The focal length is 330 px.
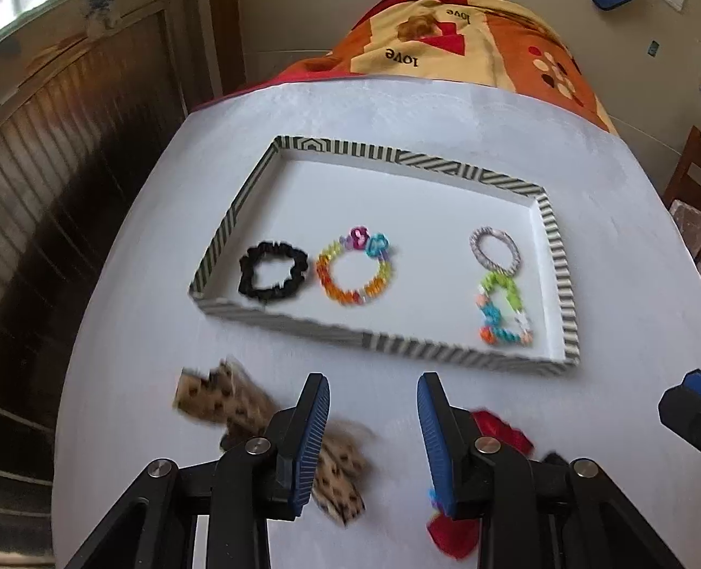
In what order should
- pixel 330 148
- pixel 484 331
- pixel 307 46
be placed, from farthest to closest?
pixel 307 46, pixel 330 148, pixel 484 331

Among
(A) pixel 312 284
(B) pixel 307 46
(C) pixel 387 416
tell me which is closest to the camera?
(C) pixel 387 416

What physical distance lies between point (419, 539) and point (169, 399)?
0.223 metres

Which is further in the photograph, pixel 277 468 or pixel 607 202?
pixel 607 202

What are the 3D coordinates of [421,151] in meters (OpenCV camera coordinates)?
(0.087, -0.168, 0.390)

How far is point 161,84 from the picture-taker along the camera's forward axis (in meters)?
0.462

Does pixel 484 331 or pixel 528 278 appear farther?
pixel 528 278

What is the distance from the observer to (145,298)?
0.282 m

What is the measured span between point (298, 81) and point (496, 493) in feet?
1.647

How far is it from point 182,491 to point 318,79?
0.491 metres

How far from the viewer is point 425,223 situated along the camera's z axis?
0.343 metres

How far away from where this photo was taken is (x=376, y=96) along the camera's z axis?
410 mm

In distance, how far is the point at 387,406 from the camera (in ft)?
0.792

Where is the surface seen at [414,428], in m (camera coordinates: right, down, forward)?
(0.047, 0.109, 0.233)

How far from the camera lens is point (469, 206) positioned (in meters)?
0.362

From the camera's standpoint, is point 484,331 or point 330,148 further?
point 330,148

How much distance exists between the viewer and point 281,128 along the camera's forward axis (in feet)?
1.317

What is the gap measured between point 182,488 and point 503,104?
0.538m

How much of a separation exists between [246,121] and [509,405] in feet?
1.510

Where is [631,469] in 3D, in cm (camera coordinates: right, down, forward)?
(27.2, 18.0, 19.8)

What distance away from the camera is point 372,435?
0.751 feet

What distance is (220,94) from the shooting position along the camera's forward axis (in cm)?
65.9

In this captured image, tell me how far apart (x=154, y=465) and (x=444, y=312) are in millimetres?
259
